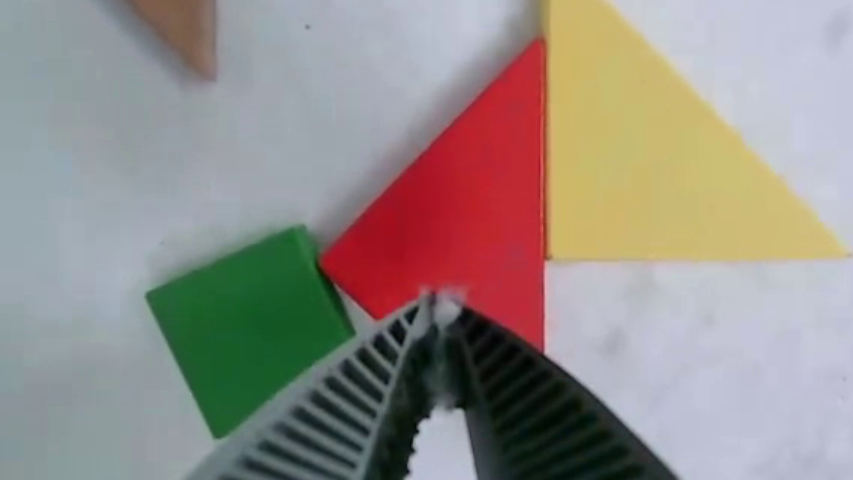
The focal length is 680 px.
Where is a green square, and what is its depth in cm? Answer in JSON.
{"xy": [255, 317], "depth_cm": 13.5}
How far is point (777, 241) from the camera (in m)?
0.142
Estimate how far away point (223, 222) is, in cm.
14.5
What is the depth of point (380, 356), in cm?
10.9
